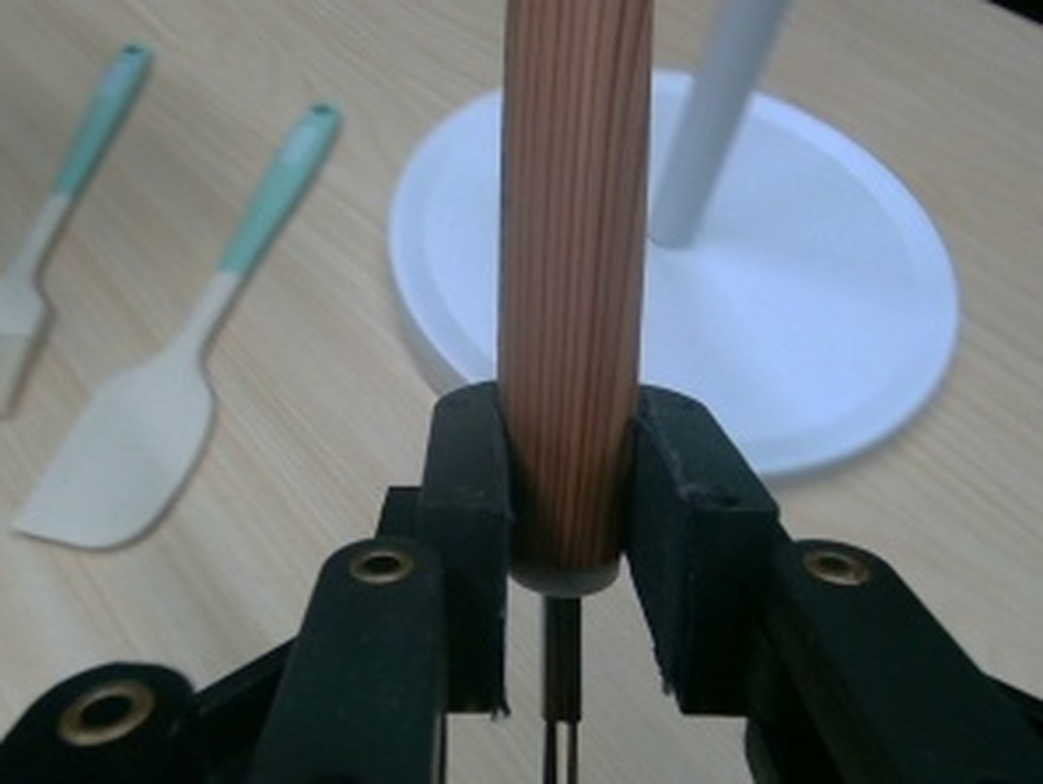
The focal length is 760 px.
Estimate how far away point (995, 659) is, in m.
0.210
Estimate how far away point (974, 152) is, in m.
0.343
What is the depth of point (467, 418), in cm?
9.5
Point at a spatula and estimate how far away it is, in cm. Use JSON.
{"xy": [113, 477], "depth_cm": 22.6}
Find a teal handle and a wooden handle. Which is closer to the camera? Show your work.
Teal handle: pixel (309, 145), depth: about 30.7 cm
Wooden handle: pixel (575, 103), depth: about 8.2 cm
Depths: 8.2 < 30.7
Answer: wooden handle
